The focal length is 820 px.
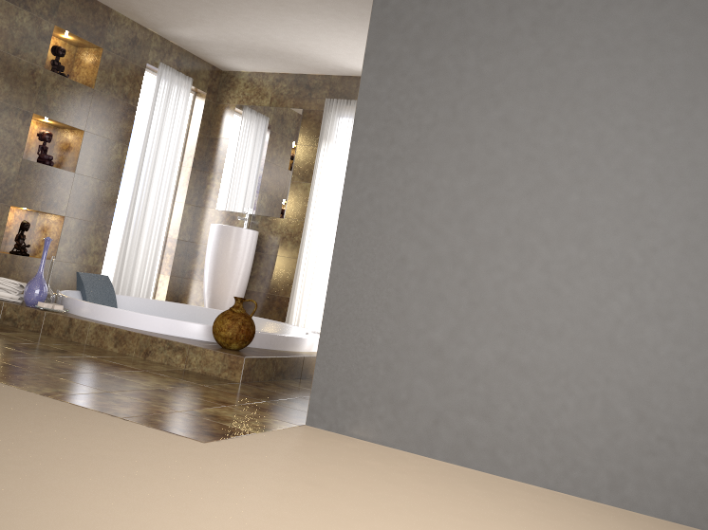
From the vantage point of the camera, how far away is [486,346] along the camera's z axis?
3.12m

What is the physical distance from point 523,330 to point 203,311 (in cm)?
372

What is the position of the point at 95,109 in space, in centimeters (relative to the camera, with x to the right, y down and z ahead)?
(-216, -128, 665)

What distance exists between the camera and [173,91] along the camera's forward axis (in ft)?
24.6

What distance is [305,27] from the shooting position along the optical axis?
636 cm

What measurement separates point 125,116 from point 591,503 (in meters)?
5.36

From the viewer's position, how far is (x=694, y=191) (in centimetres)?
288

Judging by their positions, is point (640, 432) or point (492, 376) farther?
point (492, 376)

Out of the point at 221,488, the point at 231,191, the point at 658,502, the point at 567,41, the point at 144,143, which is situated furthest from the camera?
the point at 231,191

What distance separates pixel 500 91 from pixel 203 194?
5448 mm

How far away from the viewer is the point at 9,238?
21.1ft

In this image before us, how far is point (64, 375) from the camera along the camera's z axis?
3454mm

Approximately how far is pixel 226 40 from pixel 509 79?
447 centimetres

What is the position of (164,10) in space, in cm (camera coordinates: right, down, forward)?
(-156, -207, 645)

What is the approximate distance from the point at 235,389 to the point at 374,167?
131 cm

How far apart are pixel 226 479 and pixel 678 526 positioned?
144 centimetres

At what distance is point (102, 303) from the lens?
5830 mm

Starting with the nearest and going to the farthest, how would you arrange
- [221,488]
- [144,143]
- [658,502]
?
[221,488], [658,502], [144,143]

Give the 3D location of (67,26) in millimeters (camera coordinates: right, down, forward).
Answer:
(-2272, -1871, 6188)

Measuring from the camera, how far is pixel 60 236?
6562 mm

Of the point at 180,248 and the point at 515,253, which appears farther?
the point at 180,248

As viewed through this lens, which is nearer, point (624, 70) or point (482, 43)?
point (624, 70)

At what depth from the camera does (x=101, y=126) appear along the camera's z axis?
675cm
